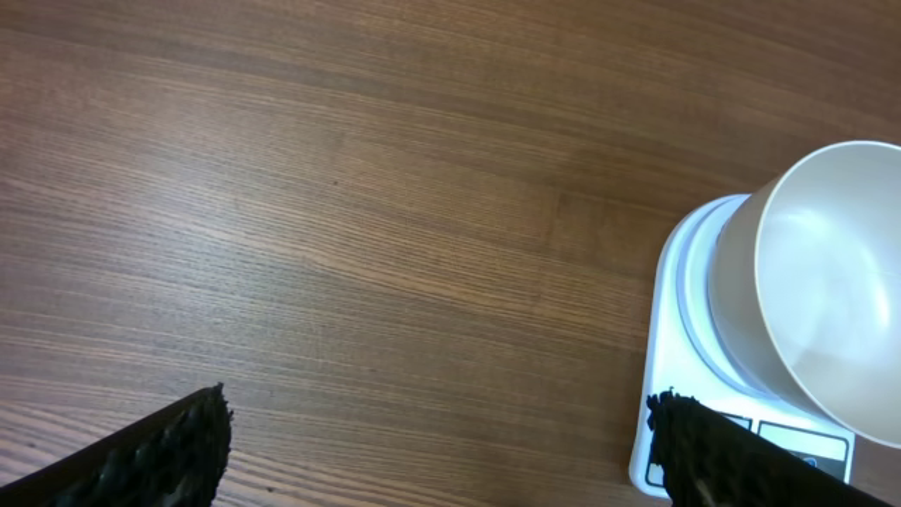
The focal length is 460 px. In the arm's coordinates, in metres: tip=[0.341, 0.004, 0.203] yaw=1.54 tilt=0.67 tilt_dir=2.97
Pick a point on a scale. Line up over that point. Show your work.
Scale: pixel (682, 351)
Going straight down, the gripper lands at: (412, 370)
Offset right in the image ≈ 0.181 m
Offset up in the image ≈ 0.015 m
Image right, in the arm's axes = (cos(yaw), sin(yaw)) = (cos(1.54), sin(1.54)) = (0.031, 1.000)
Image up, in the arm's axes = (-sin(yaw), cos(yaw)) = (-1.000, 0.031)
Move = offset right * image right + offset up * image up = 0.181 * (0.031, 1.000) + 0.015 * (-1.000, 0.031) = (-0.009, 0.181) m
Goal = tip + move = (0.341, 0.004) + (-0.009, 0.181) = (0.332, 0.185) m
Distance to move = sqrt((-0.009)^2 + 0.181^2) = 0.181 m
Lined up already (within 0.02 m)? 0.181 >= 0.02, so no
